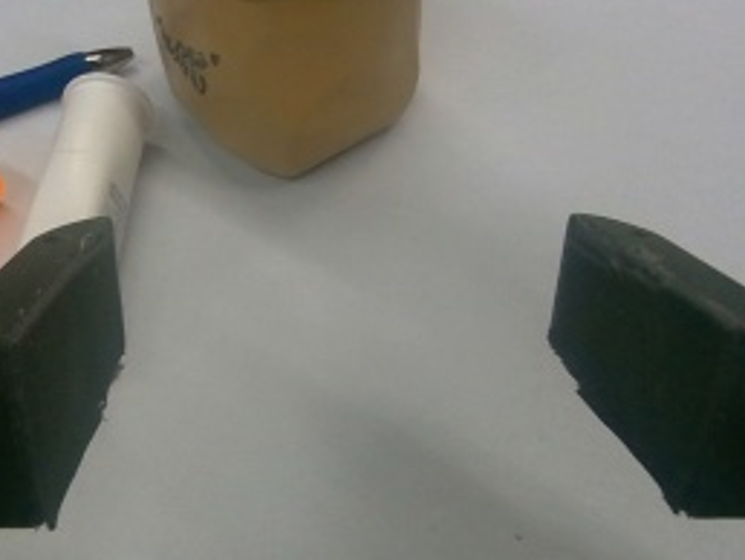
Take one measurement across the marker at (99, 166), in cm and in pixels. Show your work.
Real span ~ 2.2 cm
Edge pixels: (51, 155), (136, 175)
Span in pixels = sqrt((136 - 51)**2 + (175 - 155)**2) = 87 px
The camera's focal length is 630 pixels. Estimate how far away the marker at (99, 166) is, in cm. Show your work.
Distance = focal length * real span / span in pixels = 630 * 2.2 / 87 = 15.9 cm
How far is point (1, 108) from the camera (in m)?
0.20
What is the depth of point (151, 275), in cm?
16.6
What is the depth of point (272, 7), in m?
0.14
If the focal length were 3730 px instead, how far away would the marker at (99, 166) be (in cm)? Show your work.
Distance = focal length * real span / span in pixels = 3730 * 2.2 / 87 = 94.3 cm
